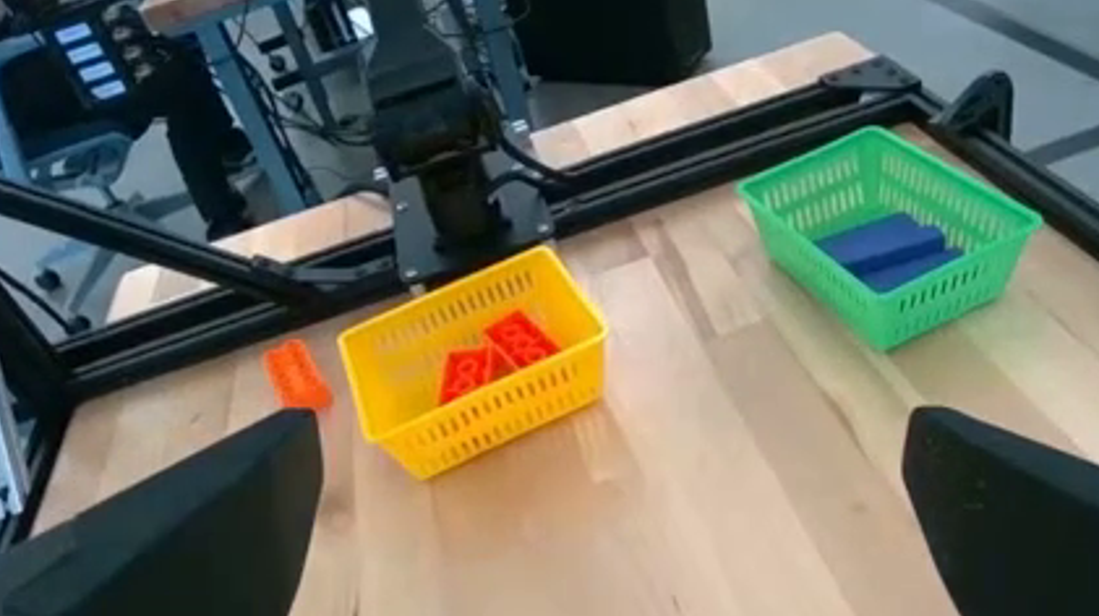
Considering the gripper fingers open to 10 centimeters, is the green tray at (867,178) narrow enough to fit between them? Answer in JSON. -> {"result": false}
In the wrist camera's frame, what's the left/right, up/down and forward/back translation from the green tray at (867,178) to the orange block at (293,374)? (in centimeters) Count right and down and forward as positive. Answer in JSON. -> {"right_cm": -40.7, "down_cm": 13.8, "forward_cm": 1.0}
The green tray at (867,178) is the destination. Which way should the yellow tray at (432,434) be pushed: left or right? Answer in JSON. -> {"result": "right"}
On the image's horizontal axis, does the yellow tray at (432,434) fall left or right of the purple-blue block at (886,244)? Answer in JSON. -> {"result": "left"}
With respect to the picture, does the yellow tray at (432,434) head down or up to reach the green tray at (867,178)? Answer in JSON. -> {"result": "up"}
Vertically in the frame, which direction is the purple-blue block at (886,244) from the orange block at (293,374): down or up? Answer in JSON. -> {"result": "up"}
